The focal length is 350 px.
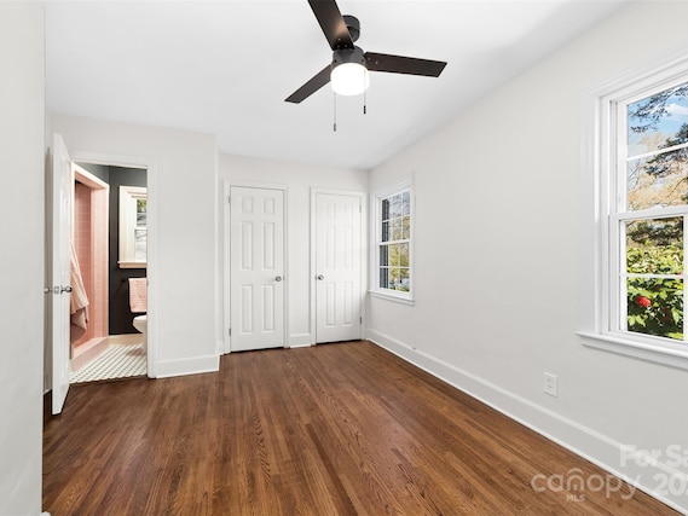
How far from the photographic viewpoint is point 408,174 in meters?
3.89

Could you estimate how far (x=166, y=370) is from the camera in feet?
11.1

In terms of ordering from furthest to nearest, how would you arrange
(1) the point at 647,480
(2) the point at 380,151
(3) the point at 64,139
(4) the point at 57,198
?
(2) the point at 380,151 → (3) the point at 64,139 → (4) the point at 57,198 → (1) the point at 647,480

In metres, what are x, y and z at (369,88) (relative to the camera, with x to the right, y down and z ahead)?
(0.20, -1.28, 2.61)

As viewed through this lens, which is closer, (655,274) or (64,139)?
(655,274)

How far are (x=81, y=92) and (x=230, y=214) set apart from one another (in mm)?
1784

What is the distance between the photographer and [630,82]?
1.73 meters

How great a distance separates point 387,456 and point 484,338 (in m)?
1.23

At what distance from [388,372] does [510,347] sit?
132 centimetres

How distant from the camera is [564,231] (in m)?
2.07

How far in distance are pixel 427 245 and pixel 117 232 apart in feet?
13.9

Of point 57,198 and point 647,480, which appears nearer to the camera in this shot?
point 647,480

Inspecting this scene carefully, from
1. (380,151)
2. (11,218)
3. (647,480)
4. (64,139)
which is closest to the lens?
(11,218)

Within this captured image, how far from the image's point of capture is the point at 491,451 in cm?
201

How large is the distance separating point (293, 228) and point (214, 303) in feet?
4.64

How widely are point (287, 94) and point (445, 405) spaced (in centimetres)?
271

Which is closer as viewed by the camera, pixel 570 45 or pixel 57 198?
pixel 570 45

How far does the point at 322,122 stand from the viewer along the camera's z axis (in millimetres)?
3255

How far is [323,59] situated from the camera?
2263mm

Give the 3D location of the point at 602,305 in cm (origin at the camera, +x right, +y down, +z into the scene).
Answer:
(146, 27, 189)

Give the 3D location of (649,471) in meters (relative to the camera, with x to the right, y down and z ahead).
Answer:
(1.49, 1.04, 1.62)

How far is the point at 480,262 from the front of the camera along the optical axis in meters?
2.76

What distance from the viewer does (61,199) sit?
274cm
